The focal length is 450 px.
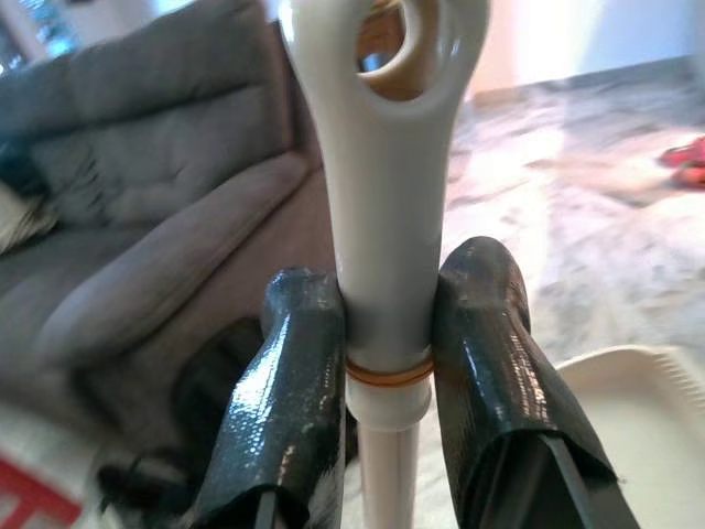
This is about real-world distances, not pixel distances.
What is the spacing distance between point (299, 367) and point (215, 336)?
84.9 centimetres

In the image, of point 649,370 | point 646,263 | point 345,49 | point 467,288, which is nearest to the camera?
point 345,49

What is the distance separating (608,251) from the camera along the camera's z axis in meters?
1.326

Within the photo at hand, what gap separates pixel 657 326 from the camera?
1051mm

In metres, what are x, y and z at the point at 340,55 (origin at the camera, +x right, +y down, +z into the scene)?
(-0.002, -0.028, 0.061)

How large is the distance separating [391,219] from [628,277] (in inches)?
53.46

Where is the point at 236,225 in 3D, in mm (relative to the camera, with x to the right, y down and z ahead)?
(-240, -77, 915)

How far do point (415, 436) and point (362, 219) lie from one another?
72 mm

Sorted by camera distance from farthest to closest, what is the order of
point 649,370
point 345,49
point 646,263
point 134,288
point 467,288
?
point 646,263
point 134,288
point 649,370
point 467,288
point 345,49

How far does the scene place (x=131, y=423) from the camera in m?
0.887

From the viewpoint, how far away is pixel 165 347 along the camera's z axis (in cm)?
80.3

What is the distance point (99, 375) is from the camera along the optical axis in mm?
835

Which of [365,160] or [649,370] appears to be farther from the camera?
[649,370]

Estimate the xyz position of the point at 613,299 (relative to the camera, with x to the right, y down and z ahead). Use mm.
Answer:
(670, 94, 1166)

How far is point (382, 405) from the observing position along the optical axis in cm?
10.1

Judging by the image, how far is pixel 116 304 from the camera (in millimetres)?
783

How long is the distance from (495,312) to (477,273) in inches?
0.56

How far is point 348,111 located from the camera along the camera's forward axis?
0.211 feet

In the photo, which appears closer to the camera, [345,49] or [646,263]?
[345,49]

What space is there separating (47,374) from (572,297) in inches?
48.60

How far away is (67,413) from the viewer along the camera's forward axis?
928mm

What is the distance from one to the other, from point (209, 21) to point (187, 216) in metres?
0.458
